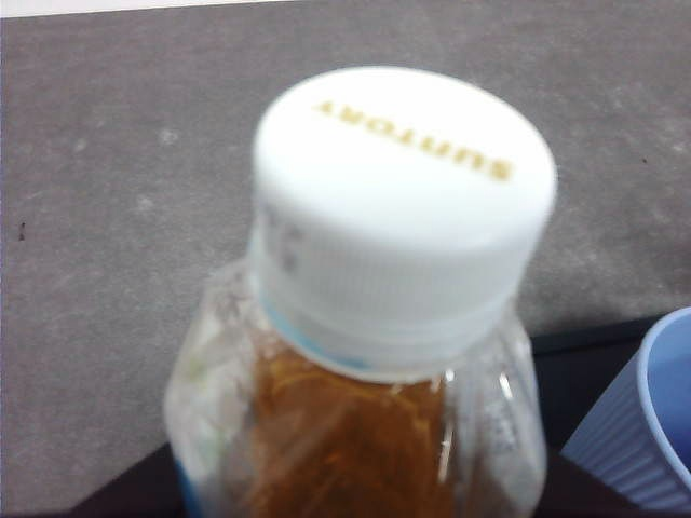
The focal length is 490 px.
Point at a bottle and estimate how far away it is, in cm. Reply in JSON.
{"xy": [284, 423], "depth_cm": 12.1}
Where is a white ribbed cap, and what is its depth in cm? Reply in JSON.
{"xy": [349, 245], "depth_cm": 31.3}
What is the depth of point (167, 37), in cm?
46.9
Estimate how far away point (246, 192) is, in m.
0.354
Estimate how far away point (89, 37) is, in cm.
46.1
